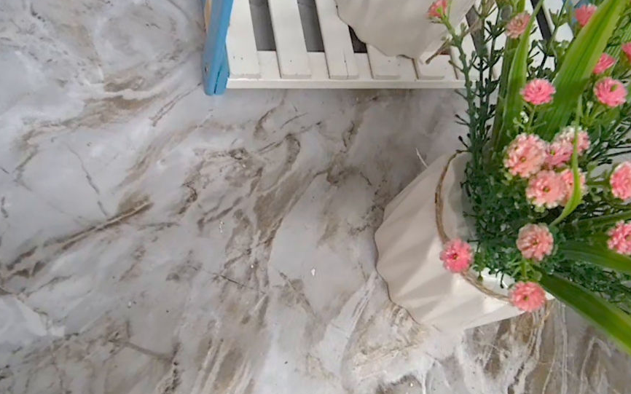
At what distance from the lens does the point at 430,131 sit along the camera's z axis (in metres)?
0.345

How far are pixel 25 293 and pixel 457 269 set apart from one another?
0.683 ft

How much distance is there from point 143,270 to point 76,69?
117mm

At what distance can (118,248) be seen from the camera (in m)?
0.253

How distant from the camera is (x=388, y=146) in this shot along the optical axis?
0.329m

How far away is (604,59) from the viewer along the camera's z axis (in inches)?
7.75

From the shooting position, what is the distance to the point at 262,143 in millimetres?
302

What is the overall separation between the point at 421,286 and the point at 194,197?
13.4 cm

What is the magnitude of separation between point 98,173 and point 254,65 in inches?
4.24

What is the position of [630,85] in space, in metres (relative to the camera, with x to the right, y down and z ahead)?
(0.125, -0.040, 0.209)

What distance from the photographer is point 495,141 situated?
226 millimetres

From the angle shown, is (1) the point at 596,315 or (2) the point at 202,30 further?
(2) the point at 202,30

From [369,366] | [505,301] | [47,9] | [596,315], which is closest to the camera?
[596,315]

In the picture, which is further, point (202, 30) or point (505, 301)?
point (202, 30)

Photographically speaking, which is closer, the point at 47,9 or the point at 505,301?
the point at 505,301

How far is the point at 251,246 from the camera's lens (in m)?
0.275

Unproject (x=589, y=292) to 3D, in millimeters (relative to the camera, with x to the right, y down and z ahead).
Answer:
(114, 39, 208)

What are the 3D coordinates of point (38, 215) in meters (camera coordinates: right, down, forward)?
(-0.143, 0.010, 0.247)

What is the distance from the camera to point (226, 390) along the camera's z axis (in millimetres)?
243

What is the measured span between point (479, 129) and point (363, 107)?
11.4 centimetres

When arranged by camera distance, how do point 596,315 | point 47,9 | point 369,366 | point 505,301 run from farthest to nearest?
point 47,9
point 369,366
point 505,301
point 596,315

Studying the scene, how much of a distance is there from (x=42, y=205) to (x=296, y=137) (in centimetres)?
14.8

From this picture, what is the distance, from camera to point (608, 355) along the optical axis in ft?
1.058
